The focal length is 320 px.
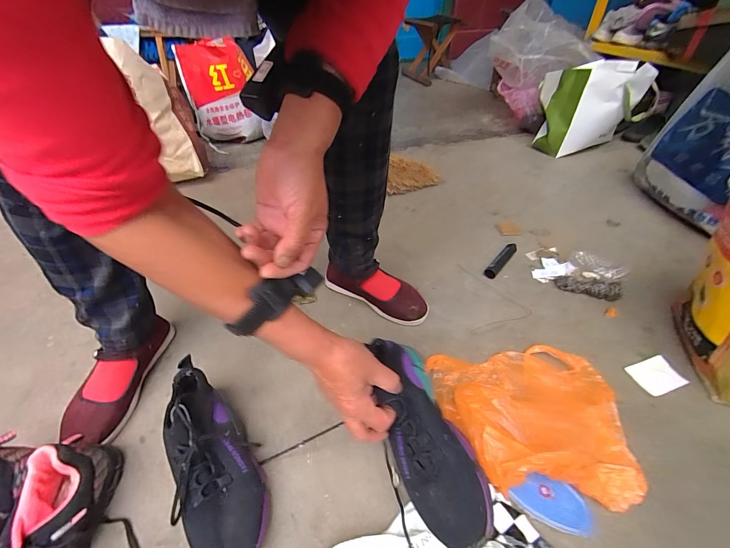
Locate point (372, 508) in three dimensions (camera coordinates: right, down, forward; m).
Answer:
(0.009, 0.296, 0.403)

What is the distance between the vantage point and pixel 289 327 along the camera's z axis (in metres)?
0.298

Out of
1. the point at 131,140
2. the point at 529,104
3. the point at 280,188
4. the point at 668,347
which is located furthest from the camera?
the point at 529,104

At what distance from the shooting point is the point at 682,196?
0.782 metres

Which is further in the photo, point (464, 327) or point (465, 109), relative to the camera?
point (465, 109)

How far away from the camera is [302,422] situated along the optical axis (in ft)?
1.594

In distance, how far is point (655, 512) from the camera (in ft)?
1.314

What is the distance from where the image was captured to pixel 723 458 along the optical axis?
45.8 centimetres

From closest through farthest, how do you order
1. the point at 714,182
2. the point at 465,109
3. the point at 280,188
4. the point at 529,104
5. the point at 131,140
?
the point at 131,140 < the point at 280,188 < the point at 714,182 < the point at 529,104 < the point at 465,109

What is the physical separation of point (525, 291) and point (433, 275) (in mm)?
193

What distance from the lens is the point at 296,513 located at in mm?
400

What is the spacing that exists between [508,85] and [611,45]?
42.3cm

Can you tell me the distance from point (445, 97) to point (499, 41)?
0.420 m

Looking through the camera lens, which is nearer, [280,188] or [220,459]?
[280,188]

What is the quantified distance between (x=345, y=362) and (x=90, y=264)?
0.360m

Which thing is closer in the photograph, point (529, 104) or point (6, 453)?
point (6, 453)

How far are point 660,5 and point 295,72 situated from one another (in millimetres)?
1639

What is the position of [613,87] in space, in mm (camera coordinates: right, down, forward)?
(791, -592, 1011)

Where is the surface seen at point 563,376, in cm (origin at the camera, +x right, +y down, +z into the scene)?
(32.1, 16.7, 51.6)

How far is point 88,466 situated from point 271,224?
378mm

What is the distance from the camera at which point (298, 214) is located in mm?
268

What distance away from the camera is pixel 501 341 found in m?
0.572

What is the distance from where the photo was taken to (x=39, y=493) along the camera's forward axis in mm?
369
